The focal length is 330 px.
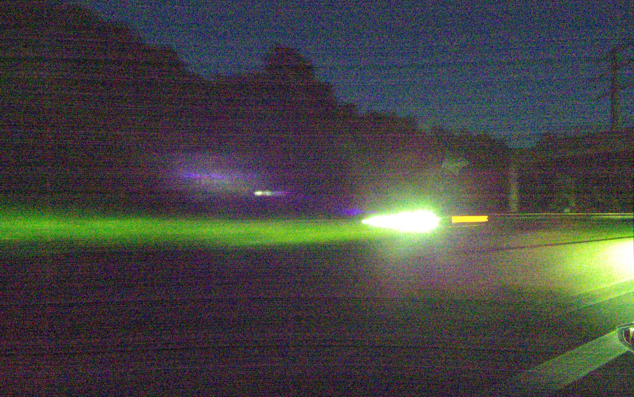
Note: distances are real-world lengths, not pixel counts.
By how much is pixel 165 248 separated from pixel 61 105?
68.2 feet

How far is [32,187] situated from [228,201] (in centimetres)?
1169

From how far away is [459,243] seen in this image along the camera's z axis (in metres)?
4.89

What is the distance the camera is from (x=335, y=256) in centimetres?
366

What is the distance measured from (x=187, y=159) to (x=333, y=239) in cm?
2487

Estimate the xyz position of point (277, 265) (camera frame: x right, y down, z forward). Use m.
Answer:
(-0.43, 0.63, 3.33)

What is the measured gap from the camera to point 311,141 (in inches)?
1281

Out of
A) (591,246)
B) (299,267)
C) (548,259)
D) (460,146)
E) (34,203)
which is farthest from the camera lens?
(460,146)

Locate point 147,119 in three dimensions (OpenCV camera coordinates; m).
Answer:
(-12.98, -5.88, 24.56)

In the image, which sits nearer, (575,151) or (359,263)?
(359,263)

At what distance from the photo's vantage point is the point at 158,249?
2957mm

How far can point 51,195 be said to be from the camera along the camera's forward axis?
21181mm

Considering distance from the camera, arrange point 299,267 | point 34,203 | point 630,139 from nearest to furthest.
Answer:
1. point 299,267
2. point 34,203
3. point 630,139

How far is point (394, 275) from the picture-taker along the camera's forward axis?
11.8ft

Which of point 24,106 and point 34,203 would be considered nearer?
point 34,203

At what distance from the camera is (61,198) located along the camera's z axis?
20.5m

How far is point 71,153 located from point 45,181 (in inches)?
130

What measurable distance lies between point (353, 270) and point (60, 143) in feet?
85.4

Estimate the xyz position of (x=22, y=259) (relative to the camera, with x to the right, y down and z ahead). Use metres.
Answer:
(-2.61, 0.49, 2.86)

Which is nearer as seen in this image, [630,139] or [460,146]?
[630,139]

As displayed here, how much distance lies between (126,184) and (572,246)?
22.7 metres

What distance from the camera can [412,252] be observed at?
408 cm

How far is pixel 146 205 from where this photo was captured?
22.6 m
